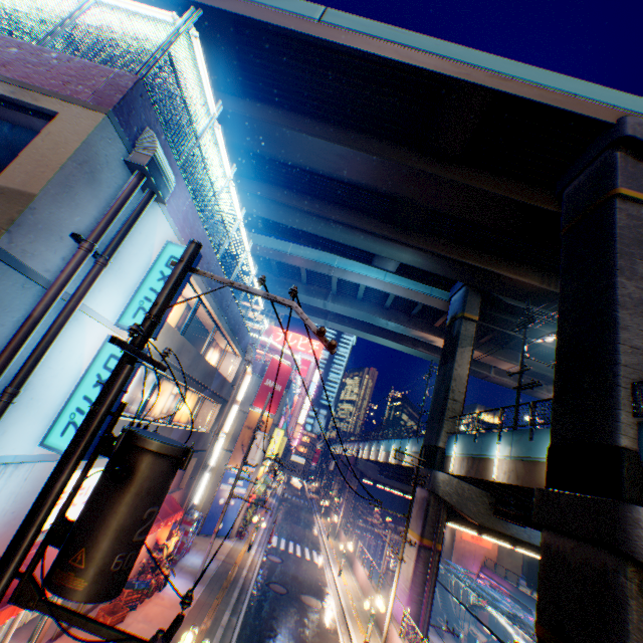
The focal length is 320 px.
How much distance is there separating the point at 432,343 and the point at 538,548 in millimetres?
20090

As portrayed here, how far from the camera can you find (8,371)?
5398mm

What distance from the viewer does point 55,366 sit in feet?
20.7

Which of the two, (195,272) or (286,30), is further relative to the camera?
(286,30)

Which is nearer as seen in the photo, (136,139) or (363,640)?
(136,139)

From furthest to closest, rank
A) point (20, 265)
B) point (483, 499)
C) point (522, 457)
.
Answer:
point (483, 499), point (522, 457), point (20, 265)

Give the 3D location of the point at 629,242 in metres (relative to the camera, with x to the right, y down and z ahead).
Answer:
(12.50, -3.20, 13.05)

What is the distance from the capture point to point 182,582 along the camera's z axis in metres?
15.8

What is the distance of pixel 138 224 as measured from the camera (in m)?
7.23

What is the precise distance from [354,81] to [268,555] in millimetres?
31820

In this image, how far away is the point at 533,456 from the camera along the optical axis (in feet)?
46.9

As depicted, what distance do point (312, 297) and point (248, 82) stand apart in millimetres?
21243

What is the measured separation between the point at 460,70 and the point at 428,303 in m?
20.5

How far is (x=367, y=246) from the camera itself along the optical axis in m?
27.1

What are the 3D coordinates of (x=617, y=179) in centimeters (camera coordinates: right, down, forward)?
(1305, -627, 1418)

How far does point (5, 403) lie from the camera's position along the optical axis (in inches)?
203

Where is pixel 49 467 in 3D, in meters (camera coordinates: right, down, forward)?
(-5.97, 3.21, 7.07)

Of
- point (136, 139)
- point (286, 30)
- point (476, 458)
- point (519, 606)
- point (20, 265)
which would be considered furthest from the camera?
point (519, 606)

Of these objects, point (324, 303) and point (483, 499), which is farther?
point (324, 303)

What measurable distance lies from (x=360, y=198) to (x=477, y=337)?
69.5 ft

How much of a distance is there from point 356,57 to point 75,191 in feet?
55.6

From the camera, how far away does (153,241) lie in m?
7.93

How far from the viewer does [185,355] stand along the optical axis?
11875 millimetres
